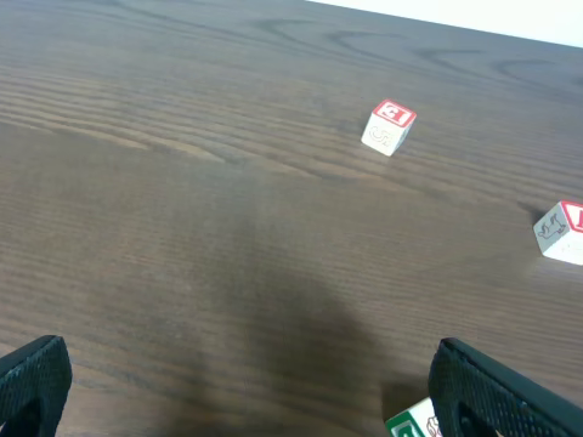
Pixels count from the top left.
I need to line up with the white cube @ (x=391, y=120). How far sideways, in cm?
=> 11.8cm to the right
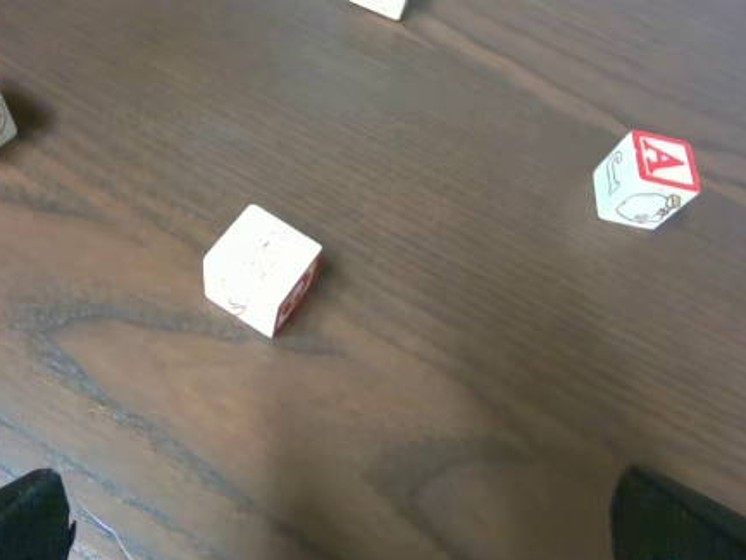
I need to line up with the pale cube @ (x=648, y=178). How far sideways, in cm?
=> 13.6cm to the right
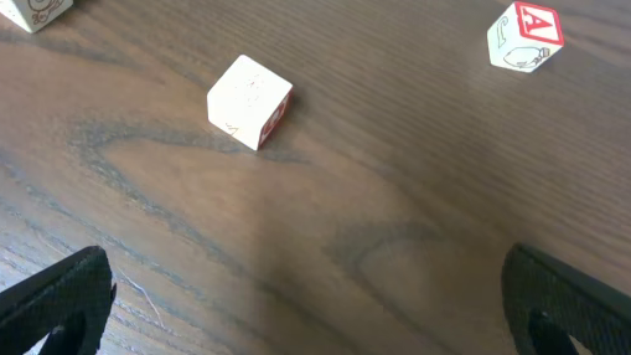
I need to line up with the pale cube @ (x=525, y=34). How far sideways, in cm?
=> 13.4cm to the right
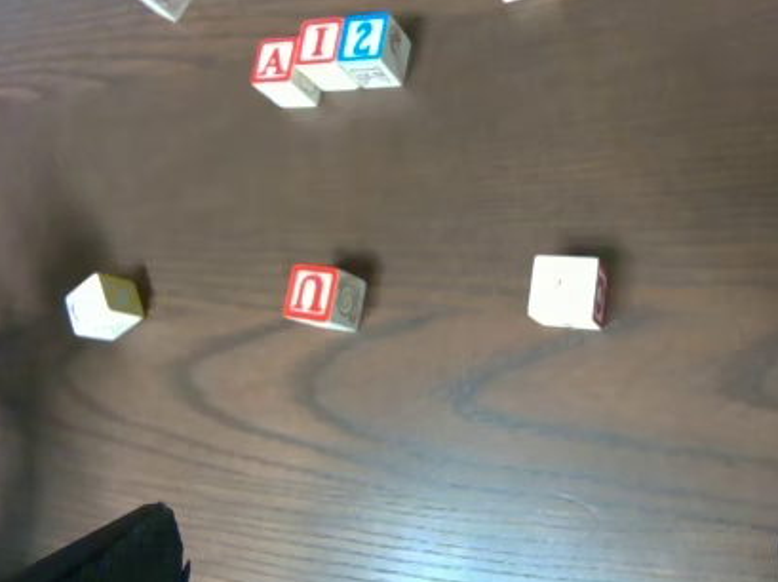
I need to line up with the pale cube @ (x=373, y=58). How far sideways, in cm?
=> 5.7cm to the left
